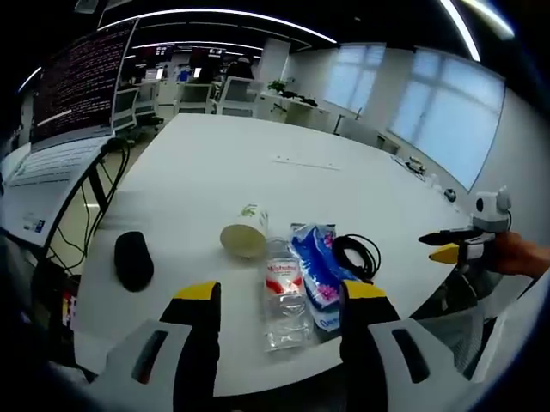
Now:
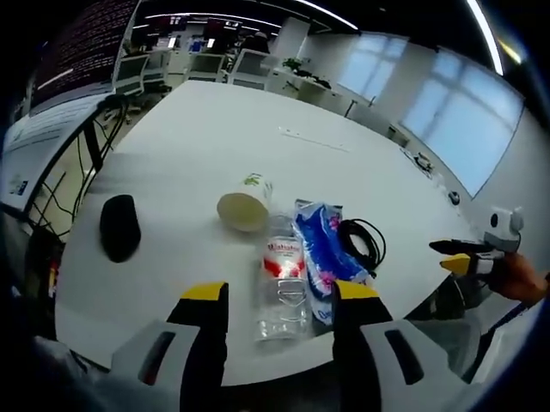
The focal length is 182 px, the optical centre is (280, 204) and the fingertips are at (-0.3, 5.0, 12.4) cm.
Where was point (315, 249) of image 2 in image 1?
[312, 266]
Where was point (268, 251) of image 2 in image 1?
[269, 272]
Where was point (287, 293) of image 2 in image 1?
[289, 306]
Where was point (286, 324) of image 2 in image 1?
[290, 335]
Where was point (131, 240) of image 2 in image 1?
[145, 272]
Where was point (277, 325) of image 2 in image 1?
[283, 336]
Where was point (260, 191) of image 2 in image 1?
[257, 221]
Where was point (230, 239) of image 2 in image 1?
[234, 265]
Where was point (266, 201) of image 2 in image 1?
[263, 228]
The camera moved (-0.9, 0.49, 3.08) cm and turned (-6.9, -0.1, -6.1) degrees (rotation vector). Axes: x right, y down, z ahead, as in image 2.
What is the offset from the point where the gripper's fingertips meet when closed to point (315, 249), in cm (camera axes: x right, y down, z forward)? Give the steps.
Same point in image 1: (312, 266)
Lens distortion: small
With the camera's turn undone = (312, 266) rotated by (6.9, 0.1, 6.1) degrees = (306, 245)
Shift in x = 306 - 315 = -9 px, too small to triangulate
Depth by eye ≈ 25.5 cm
Right of the camera ≈ 5.1 cm
Down from the camera ≈ 6.5 cm
Offset = (right, down, depth) - fingertips = (5.1, 6.5, 25.5) - (-0.3, 5.0, 12.4) = (5.4, 1.5, 13.1) cm
Would closing now pinch that exact spot? no
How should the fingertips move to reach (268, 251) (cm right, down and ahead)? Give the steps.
Same point in image 1: (269, 272)
Lens distortion: small
With the camera's turn undone = (269, 272) rotated by (6.9, 0.1, 6.1) degrees = (264, 247)
Shift in x = 264 - 268 = -4 px, too small to triangulate
Depth by eye ≈ 20.5 cm
Right of the camera = (x - centre x) * depth / focal length = (268 - 280) * 20.5 / 182 = -1.4 cm
Down from the camera = (y - centre y) * depth / focal length = (251 - 204) * 20.5 / 182 = 5.3 cm
Offset = (right, down, depth) - fingertips = (-1.4, 5.3, 20.5) - (-0.3, 5.0, 12.4) = (-1.1, 0.3, 8.1) cm
Would closing now pinch that exact spot? no
